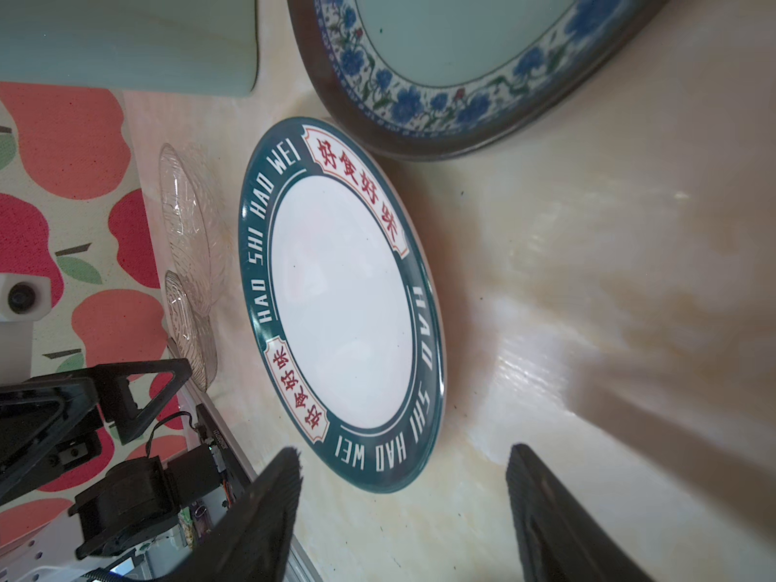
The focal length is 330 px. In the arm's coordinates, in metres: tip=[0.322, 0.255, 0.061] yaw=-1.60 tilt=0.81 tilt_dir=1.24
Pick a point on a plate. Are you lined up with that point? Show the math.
Plate: pixel (341, 298)
Where the gripper would land if lowered straight down: (484, 392)
Offset right in the image ≈ -0.086 m
Offset up in the image ≈ 0.019 m
Image right, in the arm's axes = (cos(yaw), sin(yaw)) = (cos(-1.60), sin(-1.60)) = (-0.029, -1.000)
Image up, in the arm's axes = (-sin(yaw), cos(yaw)) = (1.000, -0.029)
Move = offset right × image right + offset up × image up = -0.086 × (-0.029, -1.000) + 0.019 × (1.000, -0.029) = (0.021, 0.085) m
Goal = tip + move = (0.322, 0.255) + (0.021, 0.085) = (0.343, 0.340) m
Length of the move = √(0.021² + 0.085²) = 0.088 m
Lined up (within 0.02 m)? 0.088 ≥ 0.02, so no
